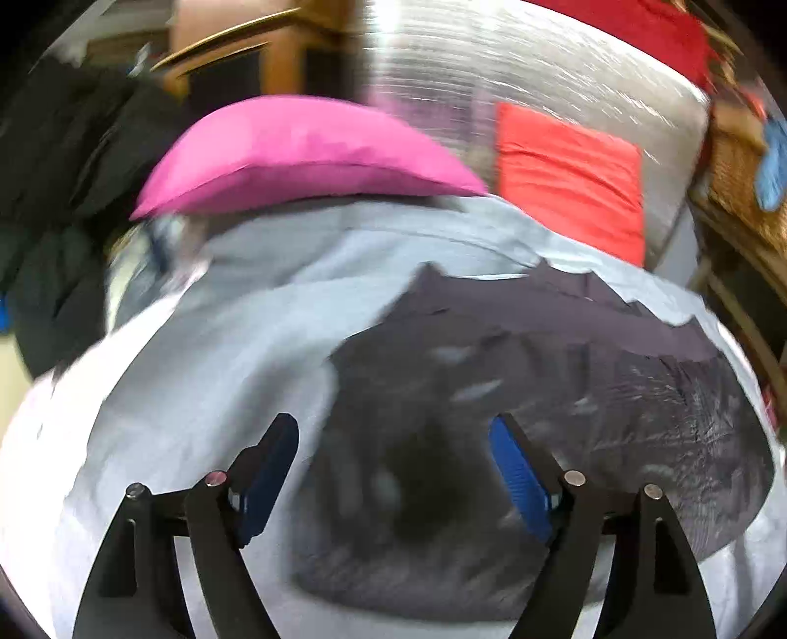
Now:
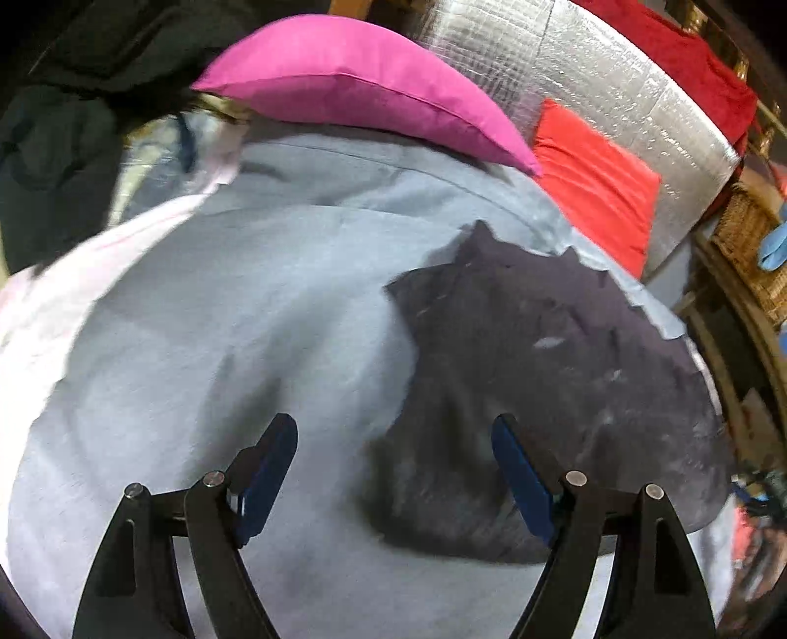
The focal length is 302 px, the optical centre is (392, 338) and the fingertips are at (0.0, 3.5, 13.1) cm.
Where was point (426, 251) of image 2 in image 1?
[372, 309]
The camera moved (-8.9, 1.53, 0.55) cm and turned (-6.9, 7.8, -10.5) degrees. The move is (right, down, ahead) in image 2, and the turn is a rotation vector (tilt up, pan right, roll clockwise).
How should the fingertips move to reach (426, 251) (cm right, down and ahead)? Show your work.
Same point in image 1: (372, 309)
Lens distortion: small
With the camera's turn undone = (372, 309) rotated by (6.9, -7.8, 10.5) degrees = (339, 264)
Disparity in x = 339 - 426 = -87 px
Pixels from centre = 339 - 392 = -53 px
Depth = (focal length × move right - pixels from centre × move ahead) / disparity = (302 × (-8.9) - (-53) × 0.55) / (-87) = (-2687.8 - (-29.15)) / (-87) = -2658.65 / (-87) = 30.6 cm
Right of the camera ≈ 3.5 cm
Down from the camera ≈ -9.1 cm
Offset = (right, down, depth) - fingertips = (3.5, -9.1, 30.6) - (0.0, 3.5, 13.1) = (3.5, -12.6, 17.5) cm
Between the fingers? no
